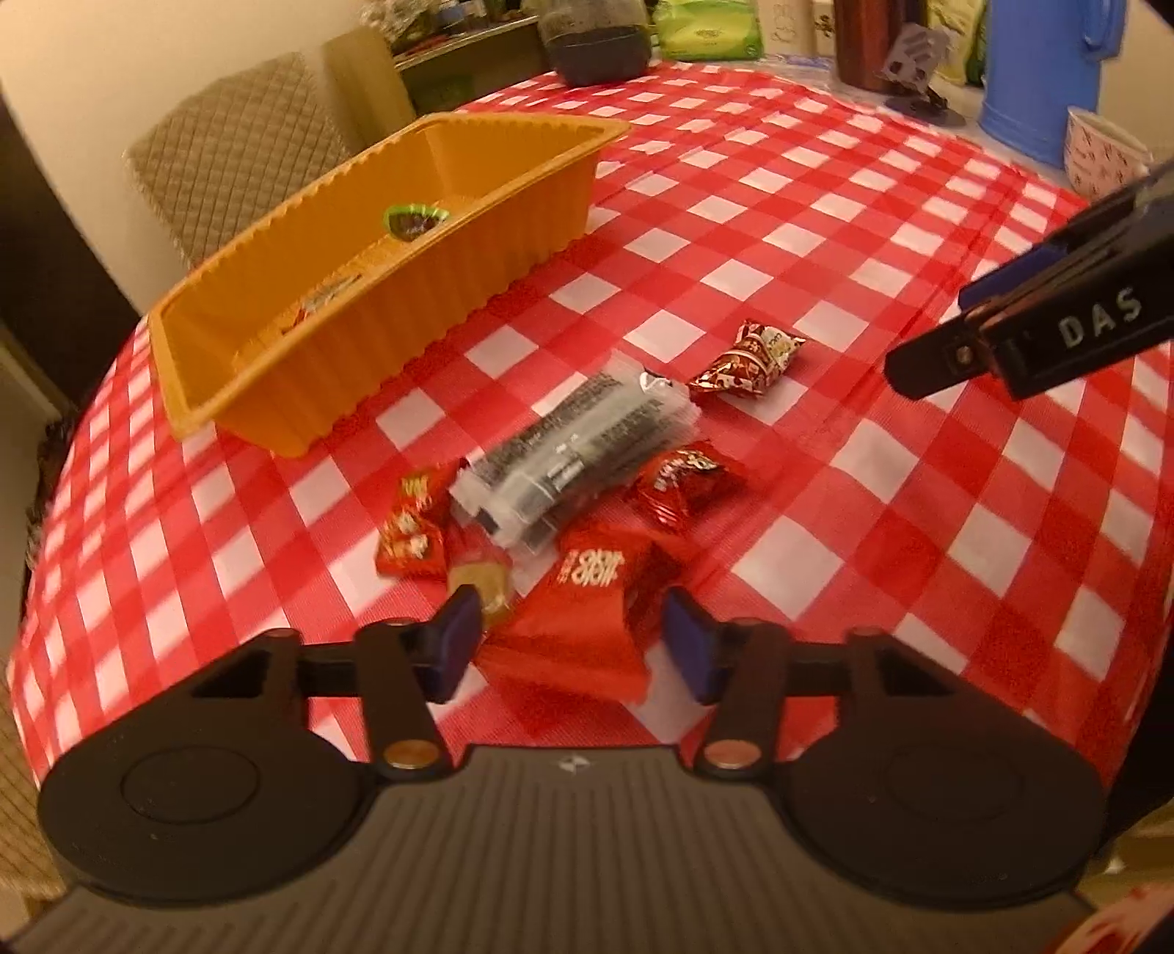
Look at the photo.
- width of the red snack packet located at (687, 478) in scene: 0.033 metres.
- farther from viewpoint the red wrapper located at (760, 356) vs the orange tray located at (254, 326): The orange tray.
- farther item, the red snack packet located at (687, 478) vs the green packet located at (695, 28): The green packet.
